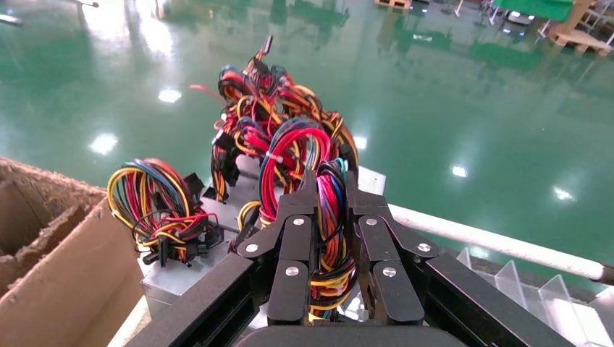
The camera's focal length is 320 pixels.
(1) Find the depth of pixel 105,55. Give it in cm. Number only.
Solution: 255
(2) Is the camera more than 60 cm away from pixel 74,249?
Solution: No
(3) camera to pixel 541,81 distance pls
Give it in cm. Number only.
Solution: 371
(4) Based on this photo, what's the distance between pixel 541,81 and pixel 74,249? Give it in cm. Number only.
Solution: 469
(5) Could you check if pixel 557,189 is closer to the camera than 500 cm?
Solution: Yes
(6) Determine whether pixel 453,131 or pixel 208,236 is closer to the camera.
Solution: pixel 208,236
